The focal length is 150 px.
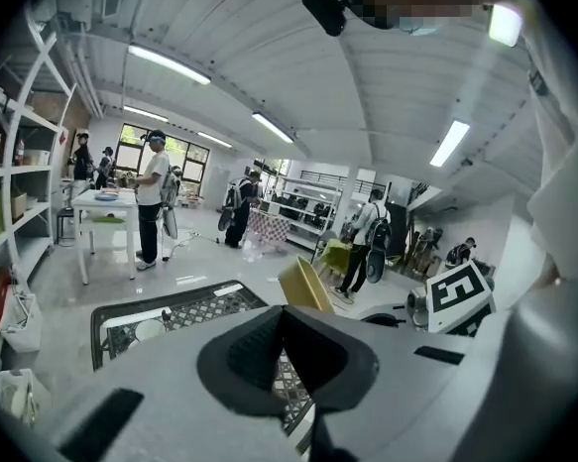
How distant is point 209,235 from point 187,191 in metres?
3.25

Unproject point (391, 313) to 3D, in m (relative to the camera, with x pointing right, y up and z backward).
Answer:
(0.136, -0.109, -0.163)

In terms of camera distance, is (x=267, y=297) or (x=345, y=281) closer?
(x=267, y=297)

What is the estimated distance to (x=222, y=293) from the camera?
0.58 meters

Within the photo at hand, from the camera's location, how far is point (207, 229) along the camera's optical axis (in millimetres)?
3220

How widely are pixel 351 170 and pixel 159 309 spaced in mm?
4391

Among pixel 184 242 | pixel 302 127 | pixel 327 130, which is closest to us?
pixel 184 242

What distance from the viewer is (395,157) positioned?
2841 mm

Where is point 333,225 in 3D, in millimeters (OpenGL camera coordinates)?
(1192, 147, -3929)

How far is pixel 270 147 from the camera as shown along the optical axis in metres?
4.64

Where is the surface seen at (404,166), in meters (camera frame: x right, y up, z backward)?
(2.818, 1.568, -2.984)

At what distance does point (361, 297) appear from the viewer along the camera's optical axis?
215.8cm

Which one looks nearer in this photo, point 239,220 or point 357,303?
point 357,303

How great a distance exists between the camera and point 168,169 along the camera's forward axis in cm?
126.1

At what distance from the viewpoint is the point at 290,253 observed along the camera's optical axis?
3.39 meters

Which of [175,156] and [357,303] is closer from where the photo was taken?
[357,303]

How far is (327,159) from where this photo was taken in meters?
4.18

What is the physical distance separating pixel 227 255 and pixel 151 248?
3.943 ft

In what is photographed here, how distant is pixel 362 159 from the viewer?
3549mm

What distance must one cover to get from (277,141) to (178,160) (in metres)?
3.56

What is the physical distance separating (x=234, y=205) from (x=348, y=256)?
2161 mm

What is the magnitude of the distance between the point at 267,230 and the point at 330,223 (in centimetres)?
191.7

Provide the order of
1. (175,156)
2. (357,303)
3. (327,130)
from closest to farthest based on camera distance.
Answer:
(357,303) → (327,130) → (175,156)
